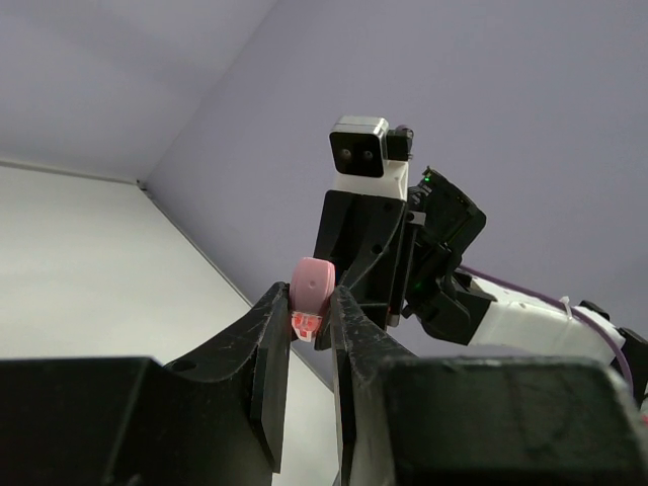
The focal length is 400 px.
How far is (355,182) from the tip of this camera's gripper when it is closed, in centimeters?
18.4

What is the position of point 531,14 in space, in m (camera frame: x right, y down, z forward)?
(0.372, -0.426, 0.713)

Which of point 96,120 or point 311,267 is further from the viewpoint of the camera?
point 96,120

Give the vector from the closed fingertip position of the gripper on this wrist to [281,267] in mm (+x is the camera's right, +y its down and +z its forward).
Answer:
(-93, 26, 723)

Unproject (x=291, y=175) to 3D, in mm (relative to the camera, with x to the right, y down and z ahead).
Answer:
(-77, -158, 858)

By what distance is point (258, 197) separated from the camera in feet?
2.891

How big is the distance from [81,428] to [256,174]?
2.885ft

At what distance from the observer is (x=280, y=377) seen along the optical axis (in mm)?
78

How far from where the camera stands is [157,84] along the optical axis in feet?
2.557

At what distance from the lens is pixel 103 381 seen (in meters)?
0.033

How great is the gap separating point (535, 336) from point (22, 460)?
1.544 feet

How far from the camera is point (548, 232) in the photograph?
720 millimetres

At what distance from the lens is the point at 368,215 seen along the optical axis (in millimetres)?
295

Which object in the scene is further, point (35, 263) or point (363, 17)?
point (363, 17)

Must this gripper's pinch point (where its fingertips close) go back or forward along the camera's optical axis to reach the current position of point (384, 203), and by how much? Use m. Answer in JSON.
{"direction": "forward", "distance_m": 0.135}

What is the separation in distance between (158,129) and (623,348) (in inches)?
35.63

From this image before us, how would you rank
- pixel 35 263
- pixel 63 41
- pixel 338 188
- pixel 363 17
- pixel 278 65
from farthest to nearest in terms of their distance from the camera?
pixel 278 65
pixel 363 17
pixel 63 41
pixel 35 263
pixel 338 188

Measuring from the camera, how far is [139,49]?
0.693 m

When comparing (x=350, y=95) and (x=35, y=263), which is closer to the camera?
(x=35, y=263)

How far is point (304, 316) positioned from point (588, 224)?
2.436 feet

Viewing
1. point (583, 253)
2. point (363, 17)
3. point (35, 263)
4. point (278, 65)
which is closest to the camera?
point (35, 263)

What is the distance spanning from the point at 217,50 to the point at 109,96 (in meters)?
0.247

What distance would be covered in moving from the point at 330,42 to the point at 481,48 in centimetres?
30.0

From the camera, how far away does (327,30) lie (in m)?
0.822

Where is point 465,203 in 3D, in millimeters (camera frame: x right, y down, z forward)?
(125, -41, 358)

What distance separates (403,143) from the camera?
11.76 inches

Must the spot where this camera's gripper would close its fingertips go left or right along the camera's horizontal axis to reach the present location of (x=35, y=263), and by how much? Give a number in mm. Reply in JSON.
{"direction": "left", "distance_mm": 369}
